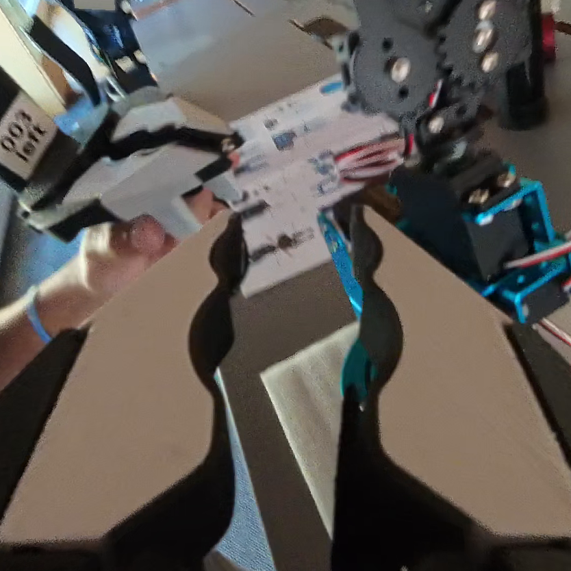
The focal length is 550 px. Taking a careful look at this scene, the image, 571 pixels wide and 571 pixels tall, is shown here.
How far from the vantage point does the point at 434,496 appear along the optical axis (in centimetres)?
6.7

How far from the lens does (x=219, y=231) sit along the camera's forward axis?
0.396 feet

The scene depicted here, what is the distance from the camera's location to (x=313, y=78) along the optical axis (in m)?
1.665

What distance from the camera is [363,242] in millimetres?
123

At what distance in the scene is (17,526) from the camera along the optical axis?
0.066 meters
